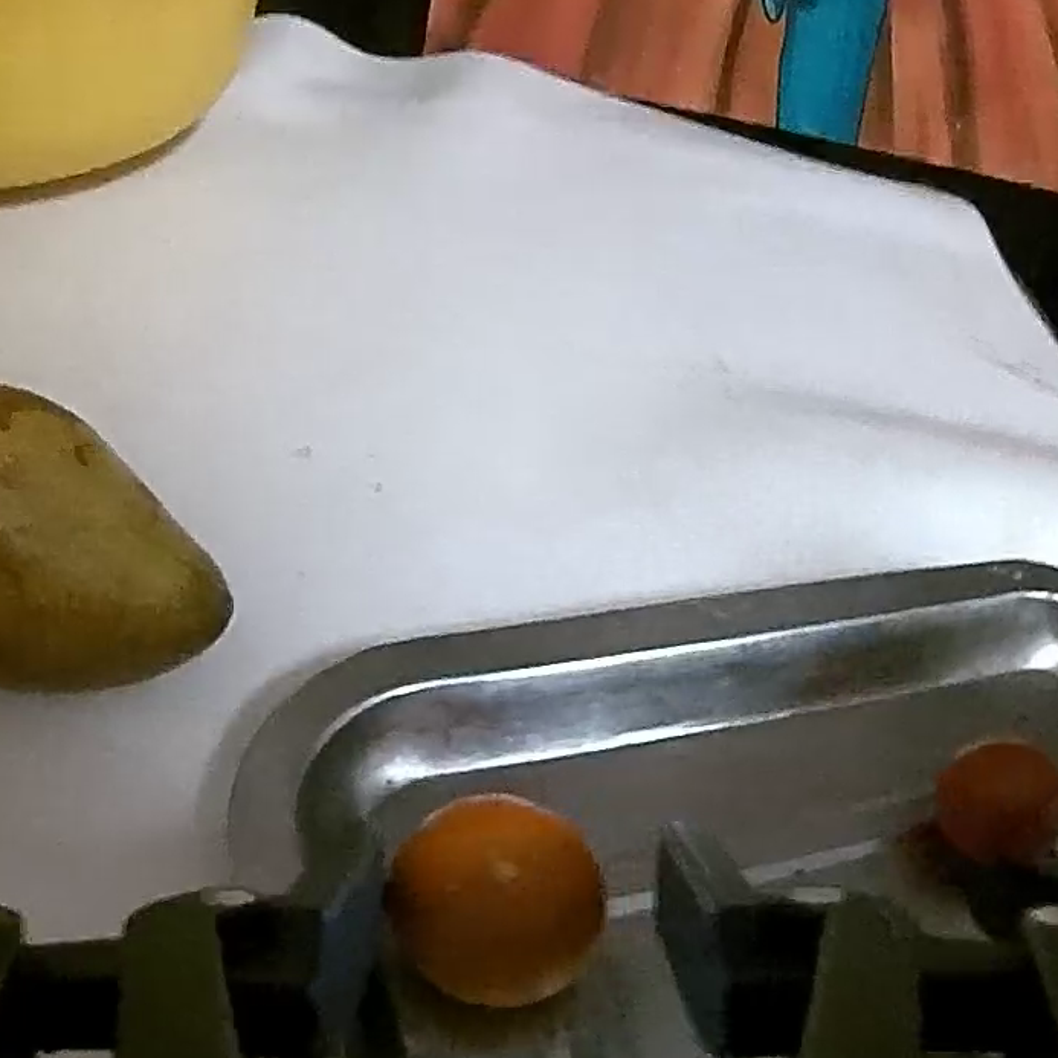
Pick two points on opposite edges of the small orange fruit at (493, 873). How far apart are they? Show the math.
Physical size ≈ 3.3 cm
Opposite edges: (493, 794), (493, 1011)
Size in the image = 1011 - 794 = 217 px
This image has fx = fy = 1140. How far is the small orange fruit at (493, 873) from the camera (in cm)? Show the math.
Depth = focal length × physical size / size in the image = 1140 × 3.3 / 217 = 17.3 cm
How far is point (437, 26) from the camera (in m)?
0.676
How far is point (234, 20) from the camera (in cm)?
33.4
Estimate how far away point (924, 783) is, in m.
0.213
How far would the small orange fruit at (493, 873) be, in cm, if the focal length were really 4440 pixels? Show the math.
Depth = focal length × physical size / size in the image = 4440 × 3.3 / 217 = 67.5 cm
